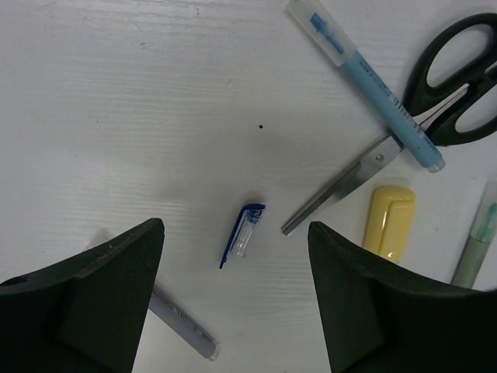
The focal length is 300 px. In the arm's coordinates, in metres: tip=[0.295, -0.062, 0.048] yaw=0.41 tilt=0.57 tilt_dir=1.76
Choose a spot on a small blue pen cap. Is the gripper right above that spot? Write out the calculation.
Small blue pen cap: at (244, 231)
Going straight down, the gripper lands at: (229, 202)
Gap right in the picture ≈ 0.009 m
Gap up in the picture ≈ -0.019 m
Picture right, in the arm's axes = (cos(yaw), sin(yaw)) = (cos(0.41), sin(0.41)) = (0.917, 0.399)
Picture up, in the arm's axes = (-sin(yaw), cos(yaw)) = (-0.399, 0.917)
Move = gap right × picture right + gap up × picture up = 0.009 × (0.917, 0.399) + (-0.019) × (-0.399, 0.917) = (0.016, -0.014) m
New position = tip + move = (0.295, -0.062) + (0.016, -0.014) = (0.311, -0.076) m
Length of the move = √(0.016² + (-0.014)²) = 0.021 m
Lined up (within 0.02 m)? 0.021 ≥ 0.02, so no
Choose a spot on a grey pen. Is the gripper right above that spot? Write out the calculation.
Grey pen: at (182, 330)
Going straight down, the gripper lands at: (229, 202)
Gap right in the picture ≈ -0.033 m
Gap up in the picture ≈ -0.090 m
Picture right, in the arm's axes = (cos(yaw), sin(yaw)) = (cos(0.41), sin(0.41)) = (0.917, 0.399)
Picture up, in the arm's axes = (-sin(yaw), cos(yaw)) = (-0.399, 0.917)
Move = gap right × picture right + gap up × picture up = -0.033 × (0.917, 0.399) + (-0.090) × (-0.399, 0.917) = (0.006, -0.096) m
New position = tip + move = (0.295, -0.062) + (0.006, -0.096) = (0.301, -0.158) m
Length of the move = √(0.006² + (-0.096)²) = 0.096 m
Lined up (within 0.02 m)? 0.096 ≥ 0.02, so no
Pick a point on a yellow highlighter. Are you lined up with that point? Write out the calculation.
Yellow highlighter: at (390, 221)
Going straight down, the gripper lands at: (229, 202)
Gap right in the picture ≈ 0.094 m
Gap up in the picture ≈ -0.010 m
Picture right, in the arm's axes = (cos(yaw), sin(yaw)) = (cos(0.41), sin(0.41)) = (0.917, 0.399)
Picture up, in the arm's axes = (-sin(yaw), cos(yaw)) = (-0.399, 0.917)
Move = gap right × picture right + gap up × picture up = 0.094 × (0.917, 0.399) + (-0.010) × (-0.399, 0.917) = (0.090, 0.028) m
New position = tip + move = (0.295, -0.062) + (0.090, 0.028) = (0.385, -0.034) m
Length of the move = √(0.090² + 0.028²) = 0.094 m
Lined up (within 0.02 m)? 0.094 ≥ 0.02, so no
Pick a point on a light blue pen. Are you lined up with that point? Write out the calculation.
Light blue pen: at (377, 81)
Going straight down, the gripper lands at: (229, 202)
Gap right in the picture ≈ 0.072 m
Gap up in the picture ≈ 0.068 m
Picture right, in the arm's axes = (cos(yaw), sin(yaw)) = (cos(0.41), sin(0.41)) = (0.917, 0.399)
Picture up, in the arm's axes = (-sin(yaw), cos(yaw)) = (-0.399, 0.917)
Move = gap right × picture right + gap up × picture up = 0.072 × (0.917, 0.399) + 0.068 × (-0.399, 0.917) = (0.039, 0.091) m
New position = tip + move = (0.295, -0.062) + (0.039, 0.091) = (0.334, 0.029) m
Length of the move = √(0.039² + 0.091²) = 0.099 m
Lined up (within 0.02 m)? 0.099 ≥ 0.02, so no
